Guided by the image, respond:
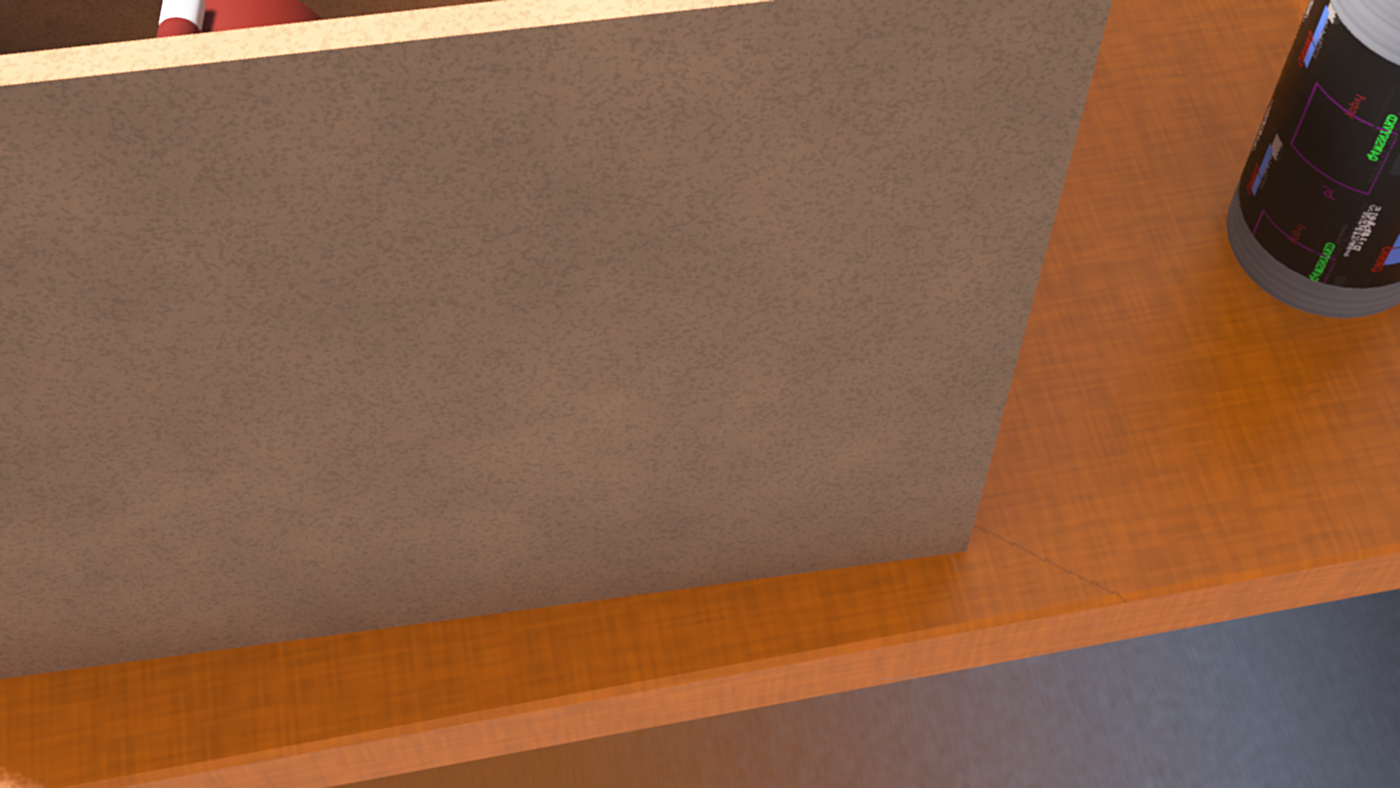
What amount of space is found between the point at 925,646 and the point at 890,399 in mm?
96

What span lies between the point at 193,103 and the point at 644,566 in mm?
206

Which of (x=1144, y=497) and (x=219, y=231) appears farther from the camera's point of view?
(x=1144, y=497)

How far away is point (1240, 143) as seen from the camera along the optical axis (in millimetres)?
570

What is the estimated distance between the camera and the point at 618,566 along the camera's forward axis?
0.477 meters

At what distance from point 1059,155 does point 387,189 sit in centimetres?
12.5

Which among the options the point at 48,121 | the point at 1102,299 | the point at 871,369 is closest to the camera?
the point at 48,121

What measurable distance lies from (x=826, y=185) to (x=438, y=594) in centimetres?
17.8

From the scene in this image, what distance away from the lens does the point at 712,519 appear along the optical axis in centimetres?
46.2

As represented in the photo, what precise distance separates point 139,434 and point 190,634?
100 mm

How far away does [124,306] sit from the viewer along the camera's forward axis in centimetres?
35.3

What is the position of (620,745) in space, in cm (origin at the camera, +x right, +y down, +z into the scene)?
(-4.9, 21.5, 115.1)

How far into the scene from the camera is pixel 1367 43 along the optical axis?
45.3cm

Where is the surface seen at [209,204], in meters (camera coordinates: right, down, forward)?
(-0.086, -0.033, 0.331)

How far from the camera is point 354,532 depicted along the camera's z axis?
0.442 meters

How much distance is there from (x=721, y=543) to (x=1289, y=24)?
0.266m

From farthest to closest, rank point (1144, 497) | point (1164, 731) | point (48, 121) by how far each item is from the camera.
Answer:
point (1164, 731)
point (1144, 497)
point (48, 121)

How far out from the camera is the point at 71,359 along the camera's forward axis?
365 mm

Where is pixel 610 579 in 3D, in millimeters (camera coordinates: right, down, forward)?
(-23, 48, 483)

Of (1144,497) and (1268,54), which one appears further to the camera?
(1268,54)

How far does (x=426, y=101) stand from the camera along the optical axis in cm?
31.6

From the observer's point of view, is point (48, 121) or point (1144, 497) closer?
point (48, 121)

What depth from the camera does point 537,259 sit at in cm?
35.9
